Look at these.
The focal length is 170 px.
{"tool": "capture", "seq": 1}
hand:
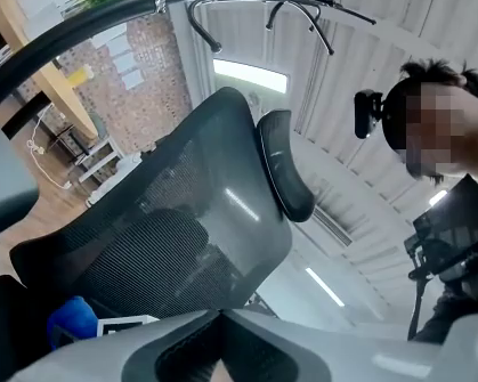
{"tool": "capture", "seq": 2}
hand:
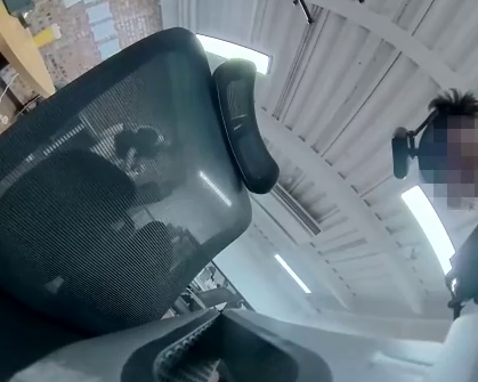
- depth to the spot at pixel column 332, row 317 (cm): 279
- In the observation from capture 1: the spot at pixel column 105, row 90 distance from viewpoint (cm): 191
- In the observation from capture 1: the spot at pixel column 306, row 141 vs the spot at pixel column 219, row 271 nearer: spot at pixel column 219, row 271
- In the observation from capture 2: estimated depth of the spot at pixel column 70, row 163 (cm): 16
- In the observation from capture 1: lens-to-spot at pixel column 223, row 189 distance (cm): 34
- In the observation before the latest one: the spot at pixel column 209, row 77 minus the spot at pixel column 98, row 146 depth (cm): 48
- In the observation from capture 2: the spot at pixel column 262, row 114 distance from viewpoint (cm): 253
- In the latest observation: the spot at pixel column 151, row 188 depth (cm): 26
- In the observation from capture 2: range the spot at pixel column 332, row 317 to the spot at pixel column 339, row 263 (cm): 125
